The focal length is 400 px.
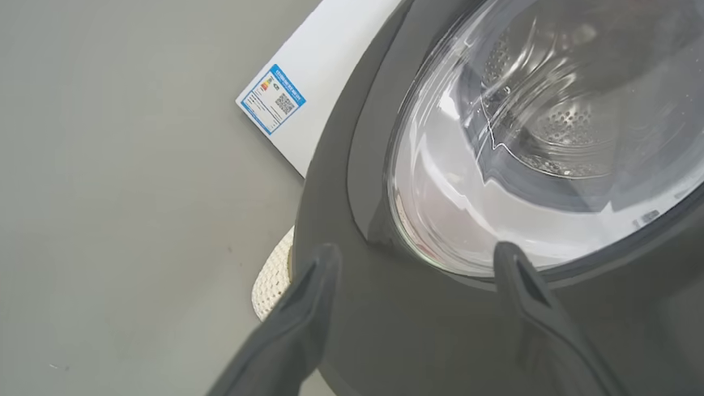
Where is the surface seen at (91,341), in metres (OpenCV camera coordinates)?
(-0.277, 0.154, 0.467)

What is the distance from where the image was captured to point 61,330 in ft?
1.494

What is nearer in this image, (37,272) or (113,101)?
(37,272)

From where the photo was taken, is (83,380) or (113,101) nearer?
(83,380)

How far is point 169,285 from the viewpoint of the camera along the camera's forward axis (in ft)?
1.810

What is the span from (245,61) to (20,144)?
0.394 meters

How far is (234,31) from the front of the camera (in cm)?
80.3

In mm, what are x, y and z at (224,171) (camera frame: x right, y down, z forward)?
(-206, -44, 696)

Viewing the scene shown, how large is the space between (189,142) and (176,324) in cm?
28.9

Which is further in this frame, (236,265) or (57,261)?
(236,265)

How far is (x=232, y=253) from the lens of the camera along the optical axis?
2.067ft

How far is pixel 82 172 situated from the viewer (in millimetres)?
550

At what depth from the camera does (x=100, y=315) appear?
0.486 m

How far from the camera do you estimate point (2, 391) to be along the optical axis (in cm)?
40.0

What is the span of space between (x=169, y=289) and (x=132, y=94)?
31.2 centimetres

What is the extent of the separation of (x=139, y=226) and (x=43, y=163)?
129mm

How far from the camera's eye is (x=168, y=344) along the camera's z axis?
515 mm
